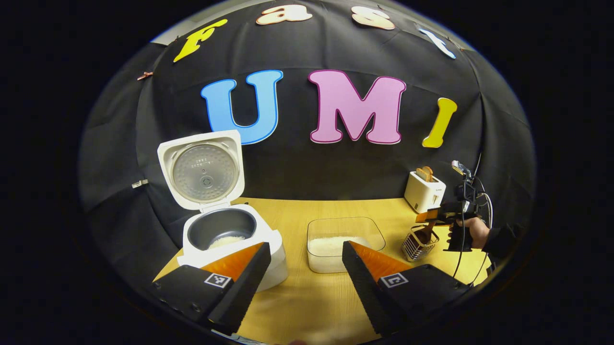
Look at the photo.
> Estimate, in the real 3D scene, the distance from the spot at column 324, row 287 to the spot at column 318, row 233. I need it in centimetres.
20.2 cm
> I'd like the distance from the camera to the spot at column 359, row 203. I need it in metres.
0.713 m
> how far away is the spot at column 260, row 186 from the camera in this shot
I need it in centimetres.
69.1 cm
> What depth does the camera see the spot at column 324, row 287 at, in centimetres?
30.5 cm
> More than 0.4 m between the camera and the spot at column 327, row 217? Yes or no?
Yes
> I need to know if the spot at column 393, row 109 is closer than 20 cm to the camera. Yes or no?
No
